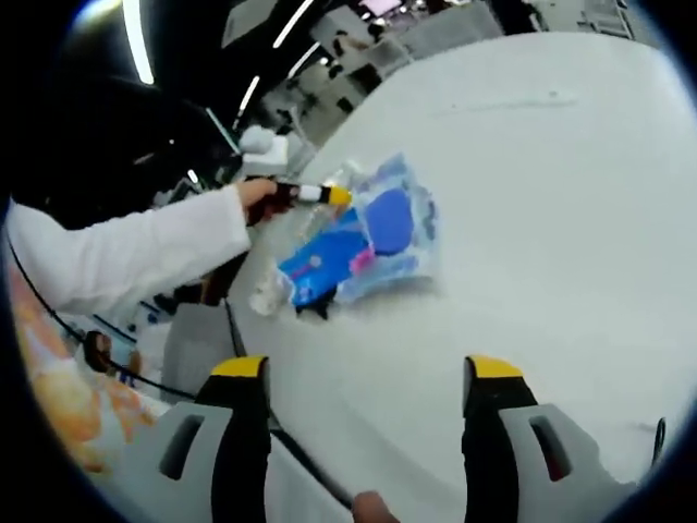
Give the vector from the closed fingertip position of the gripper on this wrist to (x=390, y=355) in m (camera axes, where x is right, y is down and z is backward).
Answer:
(0.016, 0.038, -0.072)

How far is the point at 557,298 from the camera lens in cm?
12.5

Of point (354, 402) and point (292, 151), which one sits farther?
point (292, 151)

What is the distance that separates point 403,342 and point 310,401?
0.446 ft

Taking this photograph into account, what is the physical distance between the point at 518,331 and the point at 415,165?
10.77 inches

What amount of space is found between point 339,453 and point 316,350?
0.132 m

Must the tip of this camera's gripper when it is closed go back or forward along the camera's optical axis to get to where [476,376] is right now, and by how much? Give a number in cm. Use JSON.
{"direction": "back", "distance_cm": 5.0}

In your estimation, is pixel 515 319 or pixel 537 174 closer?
pixel 515 319

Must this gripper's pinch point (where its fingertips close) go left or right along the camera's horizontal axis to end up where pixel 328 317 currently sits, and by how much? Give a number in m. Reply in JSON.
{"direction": "left", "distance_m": 0.052}

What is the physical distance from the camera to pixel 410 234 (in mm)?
248

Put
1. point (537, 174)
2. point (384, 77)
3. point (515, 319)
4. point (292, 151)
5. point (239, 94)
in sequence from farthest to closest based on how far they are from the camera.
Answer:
point (239, 94) > point (384, 77) > point (292, 151) > point (537, 174) > point (515, 319)

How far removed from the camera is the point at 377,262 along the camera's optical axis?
23.7 cm

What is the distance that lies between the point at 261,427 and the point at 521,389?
10.2 centimetres

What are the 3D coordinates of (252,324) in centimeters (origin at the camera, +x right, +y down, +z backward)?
(-21.8, 13.7, -41.3)

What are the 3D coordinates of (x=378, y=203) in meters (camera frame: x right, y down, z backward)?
(0.024, -0.072, -0.310)

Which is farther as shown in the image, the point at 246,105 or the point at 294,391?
the point at 246,105

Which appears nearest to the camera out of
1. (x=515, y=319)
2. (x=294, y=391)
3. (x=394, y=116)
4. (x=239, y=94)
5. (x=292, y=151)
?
(x=515, y=319)

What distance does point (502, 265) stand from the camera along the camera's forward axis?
0.171 metres

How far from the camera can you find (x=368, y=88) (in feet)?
9.111

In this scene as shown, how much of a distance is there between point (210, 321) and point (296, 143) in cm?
166.2

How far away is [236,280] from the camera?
61.7 cm

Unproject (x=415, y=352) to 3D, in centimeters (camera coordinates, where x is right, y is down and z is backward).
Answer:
(4.8, 8.5, -18.6)

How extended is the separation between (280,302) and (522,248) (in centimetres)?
35.3

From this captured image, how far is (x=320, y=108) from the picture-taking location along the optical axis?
3.647m

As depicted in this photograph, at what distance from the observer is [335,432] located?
18.5 centimetres

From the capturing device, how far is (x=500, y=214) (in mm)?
195

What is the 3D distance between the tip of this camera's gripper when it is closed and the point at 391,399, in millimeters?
87
